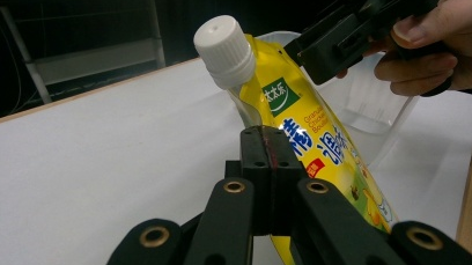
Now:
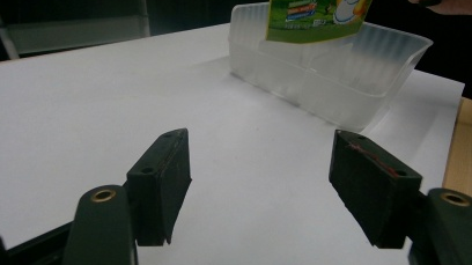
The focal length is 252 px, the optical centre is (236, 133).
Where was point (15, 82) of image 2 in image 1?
[33, 136]
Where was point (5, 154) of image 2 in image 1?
[21, 218]
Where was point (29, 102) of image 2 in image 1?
[45, 157]
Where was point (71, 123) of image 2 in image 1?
[81, 178]
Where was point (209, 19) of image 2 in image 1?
hidden
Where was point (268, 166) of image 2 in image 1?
hidden
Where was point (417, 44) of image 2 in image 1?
hidden
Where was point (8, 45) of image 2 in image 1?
[36, 79]
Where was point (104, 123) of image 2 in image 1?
[112, 176]
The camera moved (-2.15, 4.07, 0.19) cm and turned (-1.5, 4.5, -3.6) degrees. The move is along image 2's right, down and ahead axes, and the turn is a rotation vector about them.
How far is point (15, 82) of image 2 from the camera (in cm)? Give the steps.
Match in image 1: (33, 136)
Lens distortion: small
With the camera's turn undone = (33, 136) rotated by (1.5, -4.5, 3.6) degrees = (-2, 115)
Disparity in y = 115 - 82 = 33 px
Pixels from centre = 115 - 133 = -18 px
Depth = (focal length · move down - pixels from centre · move ahead) / disparity = (252 · 4.07 - (-18) · 0.19) / 33 = (1025.64 - (-3.42)) / 33 = 1029.06 / 33 = 31.2 cm
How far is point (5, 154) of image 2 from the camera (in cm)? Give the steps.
Match in image 1: (21, 218)
Lens distortion: small
With the camera's turn undone = (21, 218) rotated by (1.5, -4.5, 3.6) degrees = (-19, 202)
Disparity in y = 202 - 154 = 48 px
Pixels from centre = 202 - 133 = 69 px
Depth = (focal length · move down - pixels from centre · move ahead) / disparity = (252 · 4.07 - 69 · 0.19) / 48 = (1025.64 - 13.11) / 48 = 1012.53 / 48 = 21.1 cm
